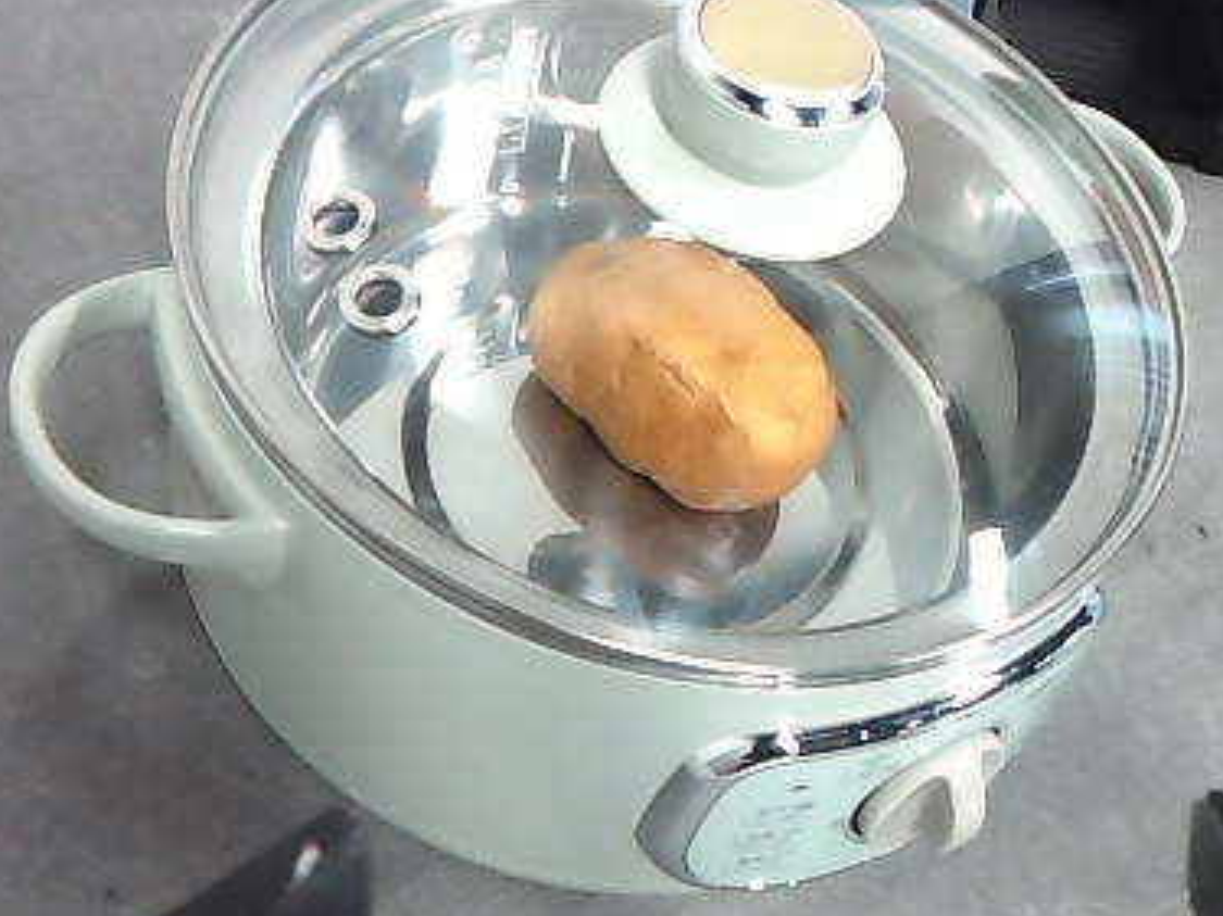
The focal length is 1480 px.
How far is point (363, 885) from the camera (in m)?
0.124
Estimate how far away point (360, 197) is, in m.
0.385
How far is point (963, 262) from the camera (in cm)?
44.0
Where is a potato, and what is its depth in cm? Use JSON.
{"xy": [663, 340], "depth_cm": 38.5}
